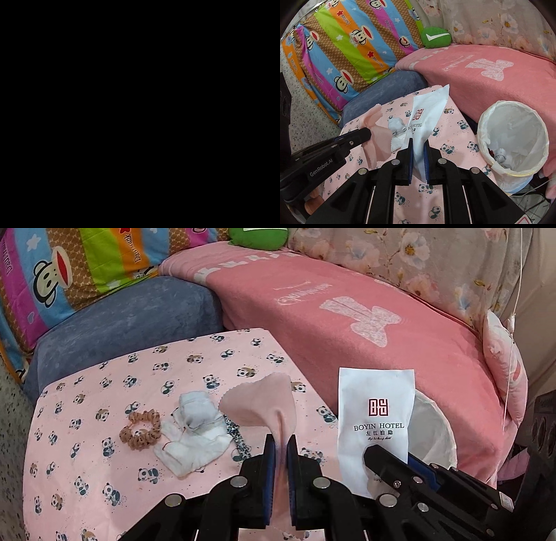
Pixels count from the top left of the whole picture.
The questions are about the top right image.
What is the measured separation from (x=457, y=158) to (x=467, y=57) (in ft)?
2.019

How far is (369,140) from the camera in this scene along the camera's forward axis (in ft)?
0.439

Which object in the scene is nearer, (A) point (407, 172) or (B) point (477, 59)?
(A) point (407, 172)

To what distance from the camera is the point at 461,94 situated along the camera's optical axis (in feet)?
1.628

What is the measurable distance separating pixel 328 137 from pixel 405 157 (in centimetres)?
91.3

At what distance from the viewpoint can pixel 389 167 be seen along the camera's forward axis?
6.9 cm

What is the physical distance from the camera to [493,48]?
1.883 feet

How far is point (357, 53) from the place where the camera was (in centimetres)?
71.4

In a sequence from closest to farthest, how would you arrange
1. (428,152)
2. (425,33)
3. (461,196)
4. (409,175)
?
(461,196), (409,175), (428,152), (425,33)

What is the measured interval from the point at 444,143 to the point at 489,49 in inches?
31.48

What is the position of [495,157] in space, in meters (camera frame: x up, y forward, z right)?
(-0.179, 0.350, 0.332)

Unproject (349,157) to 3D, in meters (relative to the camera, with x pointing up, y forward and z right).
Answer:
(-0.174, 0.358, -0.290)

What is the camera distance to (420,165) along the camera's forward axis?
0.107 metres

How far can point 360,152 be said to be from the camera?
13.99 inches

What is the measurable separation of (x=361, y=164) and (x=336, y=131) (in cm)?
69.2

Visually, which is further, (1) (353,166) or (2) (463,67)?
(2) (463,67)

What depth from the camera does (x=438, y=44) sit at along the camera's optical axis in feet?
3.207
